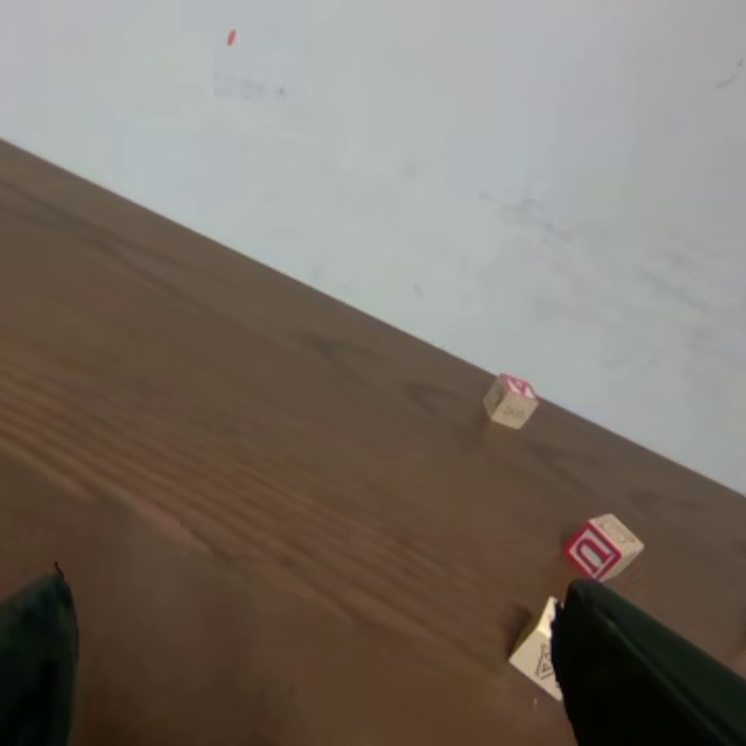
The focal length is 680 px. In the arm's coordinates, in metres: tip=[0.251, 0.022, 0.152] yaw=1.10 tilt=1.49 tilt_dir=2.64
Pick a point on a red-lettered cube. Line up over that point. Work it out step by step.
Red-lettered cube: at (606, 548)
Spot straight below the gripper: below the image
Error right in the image ≈ 0.253 m
Error up in the image ≈ 0.237 m
Image right, in the arm's axes = (cos(yaw), sin(yaw)) = (cos(1.10), sin(1.10)) = (0.454, 0.891)
Image up, in the arm's axes = (-sin(yaw), cos(yaw)) = (-0.891, 0.454)
Move = error right * image right + error up * image up = 0.253 * (0.454, 0.891) + 0.237 * (-0.891, 0.454) = (-0.096, 0.333) m
Target = tip + move = (0.251, 0.022) + (-0.096, 0.333) = (0.155, 0.355) m
Distance to move = sqrt((-0.096)^2 + 0.333^2) = 0.347 m
Lined up to begin with (within 0.02 m)? 0.347 >= 0.02, so no
